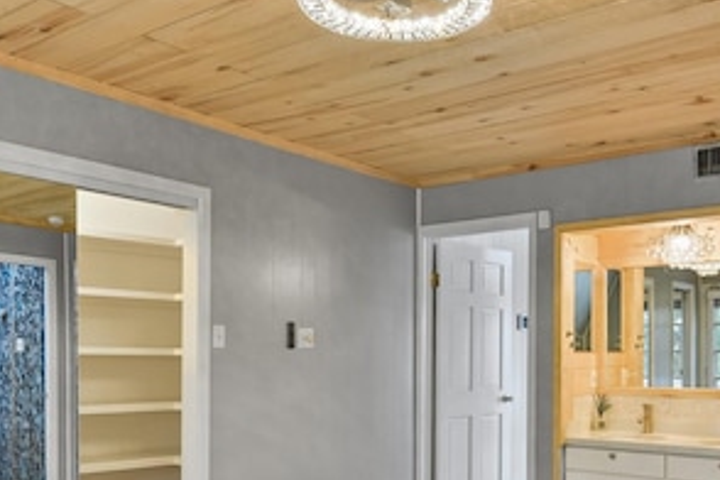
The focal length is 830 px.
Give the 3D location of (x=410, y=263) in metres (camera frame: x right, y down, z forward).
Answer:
(0.33, 0.16, 5.31)

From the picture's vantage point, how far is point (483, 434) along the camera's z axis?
222 inches

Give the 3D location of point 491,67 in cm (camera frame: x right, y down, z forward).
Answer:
(51, -66, 328)

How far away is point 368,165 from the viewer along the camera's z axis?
4976mm

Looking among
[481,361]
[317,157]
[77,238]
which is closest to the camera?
[77,238]

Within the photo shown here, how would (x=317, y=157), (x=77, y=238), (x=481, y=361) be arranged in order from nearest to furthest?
1. (x=77, y=238)
2. (x=317, y=157)
3. (x=481, y=361)

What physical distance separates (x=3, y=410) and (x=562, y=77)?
2.70m

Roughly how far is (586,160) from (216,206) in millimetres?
2040

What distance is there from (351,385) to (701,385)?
2009 mm

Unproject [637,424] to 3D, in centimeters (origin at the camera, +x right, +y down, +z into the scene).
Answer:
(164, 108, 466)

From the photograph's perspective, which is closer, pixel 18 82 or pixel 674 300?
pixel 18 82

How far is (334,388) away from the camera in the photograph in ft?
15.3

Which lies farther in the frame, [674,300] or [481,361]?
[481,361]

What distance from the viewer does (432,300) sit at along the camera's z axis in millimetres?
5330

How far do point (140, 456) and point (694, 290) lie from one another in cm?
312

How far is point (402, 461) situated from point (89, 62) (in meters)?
2.92

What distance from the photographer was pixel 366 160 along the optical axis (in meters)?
4.87

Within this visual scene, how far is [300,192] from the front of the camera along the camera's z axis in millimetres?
4600

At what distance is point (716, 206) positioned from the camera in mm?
4107

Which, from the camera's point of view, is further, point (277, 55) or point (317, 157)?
point (317, 157)

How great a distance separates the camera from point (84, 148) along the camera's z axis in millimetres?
3648

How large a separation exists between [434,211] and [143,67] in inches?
91.6

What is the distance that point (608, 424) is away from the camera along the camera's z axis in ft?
15.6
